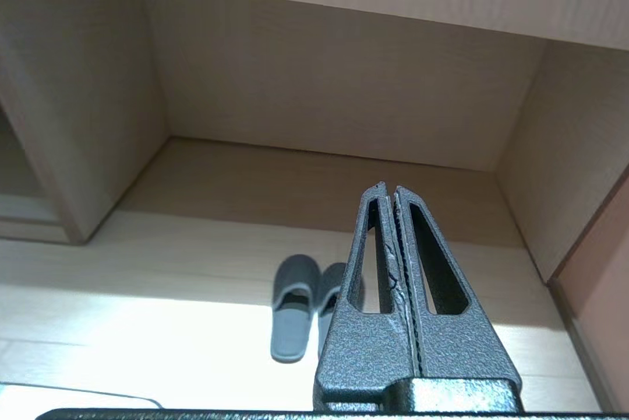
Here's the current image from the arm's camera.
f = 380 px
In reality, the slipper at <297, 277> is 0.090 metres wide.
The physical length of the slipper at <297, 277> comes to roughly 0.254 metres.
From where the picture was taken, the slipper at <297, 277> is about 0.833 metres away.
